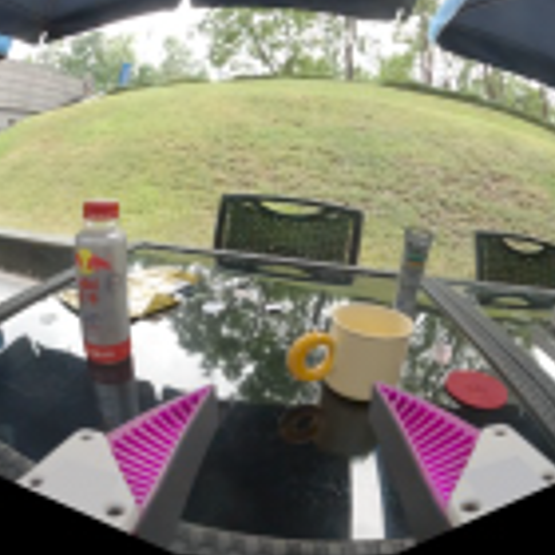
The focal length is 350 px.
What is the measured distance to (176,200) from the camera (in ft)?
11.01

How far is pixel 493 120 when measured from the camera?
13.933 feet

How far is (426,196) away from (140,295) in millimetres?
3546

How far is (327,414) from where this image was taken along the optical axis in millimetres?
323

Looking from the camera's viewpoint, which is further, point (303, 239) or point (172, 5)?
point (172, 5)

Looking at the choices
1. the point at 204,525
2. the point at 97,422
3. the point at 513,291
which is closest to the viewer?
the point at 204,525

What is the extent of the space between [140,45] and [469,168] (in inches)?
193.91

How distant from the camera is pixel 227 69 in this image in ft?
13.43

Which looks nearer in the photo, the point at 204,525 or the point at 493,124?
the point at 204,525

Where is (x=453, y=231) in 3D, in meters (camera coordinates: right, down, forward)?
(1.777, -0.438, 3.161)

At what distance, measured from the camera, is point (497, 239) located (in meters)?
1.00

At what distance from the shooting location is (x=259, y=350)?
43.4 centimetres

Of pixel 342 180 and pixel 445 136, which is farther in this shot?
pixel 445 136

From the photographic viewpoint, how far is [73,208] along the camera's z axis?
3324 millimetres

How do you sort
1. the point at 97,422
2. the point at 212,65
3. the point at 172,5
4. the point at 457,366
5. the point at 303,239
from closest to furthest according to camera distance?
the point at 97,422
the point at 457,366
the point at 303,239
the point at 172,5
the point at 212,65

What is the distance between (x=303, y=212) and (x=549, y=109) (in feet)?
17.75

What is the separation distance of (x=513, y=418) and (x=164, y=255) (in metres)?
0.78

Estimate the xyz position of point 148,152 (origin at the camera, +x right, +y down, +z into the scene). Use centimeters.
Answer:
(-157.5, -148.9, 381.3)

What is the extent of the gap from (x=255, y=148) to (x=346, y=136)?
1.13 meters

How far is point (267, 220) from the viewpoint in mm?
1115

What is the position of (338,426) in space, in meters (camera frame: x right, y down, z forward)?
(0.057, 0.142, 0.305)

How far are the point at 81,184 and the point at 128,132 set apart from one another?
1036 mm

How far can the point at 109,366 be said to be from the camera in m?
0.35
